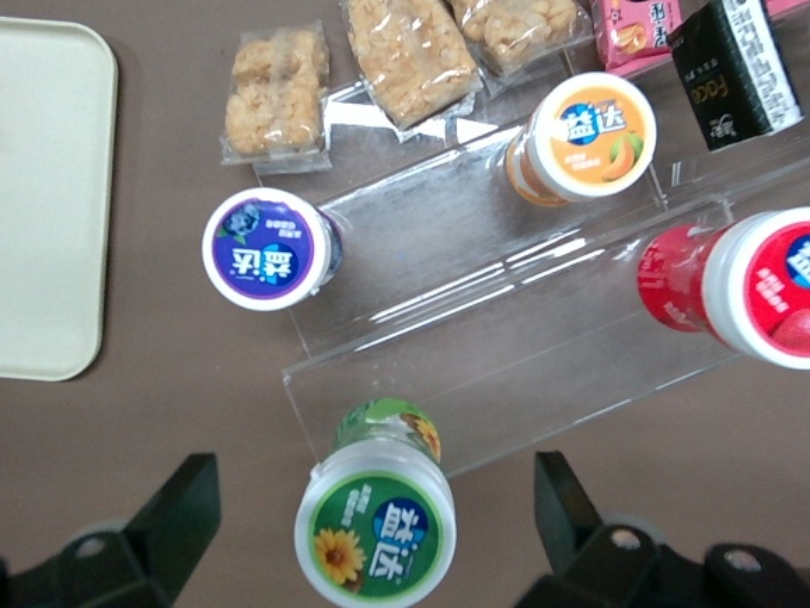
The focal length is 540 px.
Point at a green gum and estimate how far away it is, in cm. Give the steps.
Location: (376, 530)
Edges: (300, 502), (453, 502)
Size in the image = 453 - 300 = 153 px
Real size ≈ 5.1 cm
Distance from the camera = focal length · real size / size in the image = 540 · 5.1 / 153 = 18.0 cm
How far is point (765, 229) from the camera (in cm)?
17.8
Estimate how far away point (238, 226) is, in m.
0.236
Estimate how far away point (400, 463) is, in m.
0.181
